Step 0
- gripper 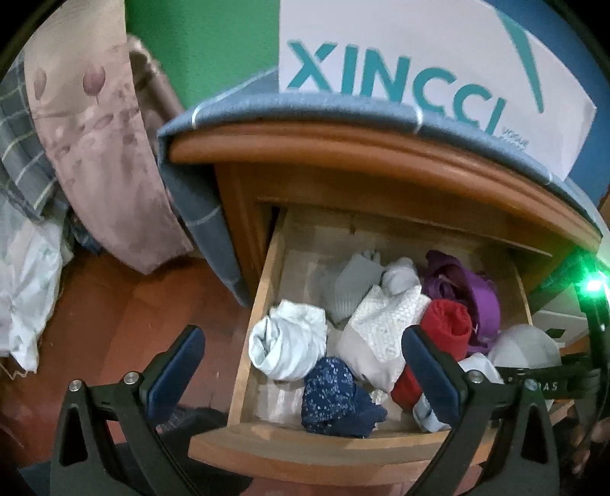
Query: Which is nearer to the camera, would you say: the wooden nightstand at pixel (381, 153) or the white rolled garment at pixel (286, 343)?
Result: wooden nightstand
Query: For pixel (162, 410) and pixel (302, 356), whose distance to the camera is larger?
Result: pixel (302, 356)
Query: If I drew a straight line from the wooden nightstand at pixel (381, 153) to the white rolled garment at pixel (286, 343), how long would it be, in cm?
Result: 17.1
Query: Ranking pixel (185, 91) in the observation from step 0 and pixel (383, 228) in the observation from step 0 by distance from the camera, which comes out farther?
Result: pixel (185, 91) in the observation from step 0
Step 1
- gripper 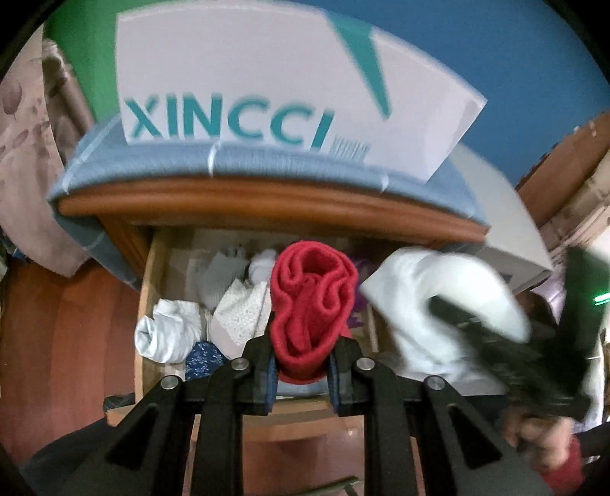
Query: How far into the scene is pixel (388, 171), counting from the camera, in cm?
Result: 20.1
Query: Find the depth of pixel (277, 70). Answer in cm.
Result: 11.6
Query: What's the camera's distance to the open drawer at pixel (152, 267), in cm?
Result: 27.1
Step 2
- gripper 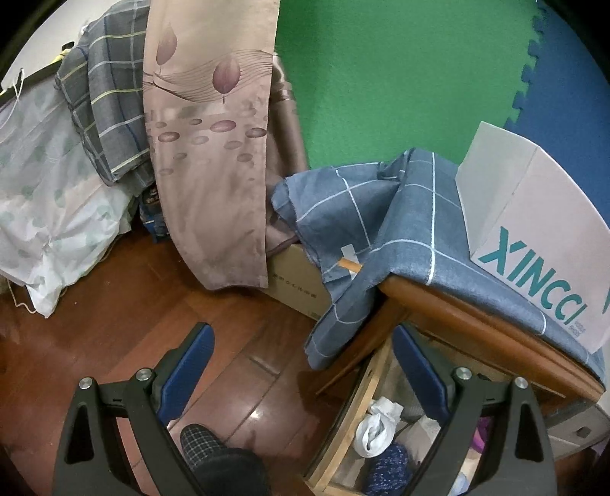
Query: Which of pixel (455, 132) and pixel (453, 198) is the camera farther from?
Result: pixel (455, 132)
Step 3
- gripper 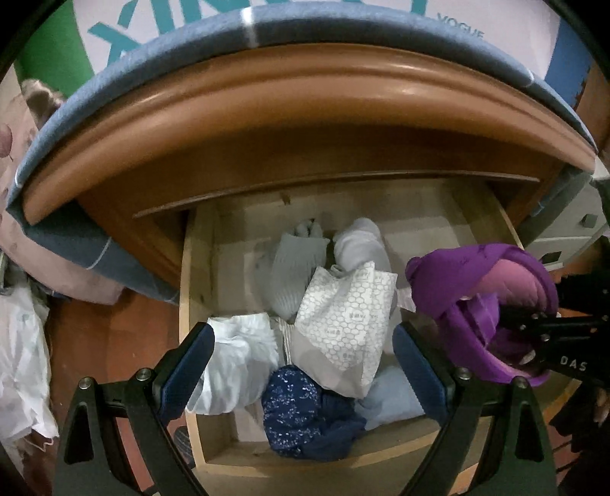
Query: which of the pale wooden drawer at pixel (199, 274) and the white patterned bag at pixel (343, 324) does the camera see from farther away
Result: pale wooden drawer
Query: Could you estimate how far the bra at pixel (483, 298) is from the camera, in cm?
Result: 14.3
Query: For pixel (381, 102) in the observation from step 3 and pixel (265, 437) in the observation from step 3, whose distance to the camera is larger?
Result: pixel (265, 437) in the observation from step 3
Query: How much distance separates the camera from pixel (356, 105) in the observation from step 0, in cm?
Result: 11.2
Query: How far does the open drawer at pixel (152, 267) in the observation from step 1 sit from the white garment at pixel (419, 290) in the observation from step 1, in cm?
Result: 33.2
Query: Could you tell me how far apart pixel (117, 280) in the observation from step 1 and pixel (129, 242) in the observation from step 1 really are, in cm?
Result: 50.0
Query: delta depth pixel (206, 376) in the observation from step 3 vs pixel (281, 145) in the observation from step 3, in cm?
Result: 3.4
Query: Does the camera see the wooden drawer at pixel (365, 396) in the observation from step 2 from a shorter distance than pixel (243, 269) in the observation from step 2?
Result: yes
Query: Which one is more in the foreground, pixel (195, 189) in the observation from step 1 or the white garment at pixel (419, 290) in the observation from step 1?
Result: pixel (195, 189) in the observation from step 1
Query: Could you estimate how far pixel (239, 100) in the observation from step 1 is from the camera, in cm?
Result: 13.3
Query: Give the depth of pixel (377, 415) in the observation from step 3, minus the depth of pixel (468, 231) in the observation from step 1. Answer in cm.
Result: -4.6
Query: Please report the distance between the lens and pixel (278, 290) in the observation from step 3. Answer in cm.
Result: 23.4
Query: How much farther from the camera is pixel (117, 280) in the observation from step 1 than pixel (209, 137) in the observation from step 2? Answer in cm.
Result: 11.5
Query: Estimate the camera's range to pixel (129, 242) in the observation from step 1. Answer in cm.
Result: 23.3
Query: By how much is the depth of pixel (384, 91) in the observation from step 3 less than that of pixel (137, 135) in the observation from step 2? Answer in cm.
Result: 42.6
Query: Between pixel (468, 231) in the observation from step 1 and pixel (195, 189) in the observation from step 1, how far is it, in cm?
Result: 27.5
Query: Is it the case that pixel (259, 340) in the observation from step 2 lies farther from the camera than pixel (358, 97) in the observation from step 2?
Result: yes
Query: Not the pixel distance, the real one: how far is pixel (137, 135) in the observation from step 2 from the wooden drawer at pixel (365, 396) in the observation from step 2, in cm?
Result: 81.7
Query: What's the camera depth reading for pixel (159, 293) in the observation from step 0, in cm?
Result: 63.7
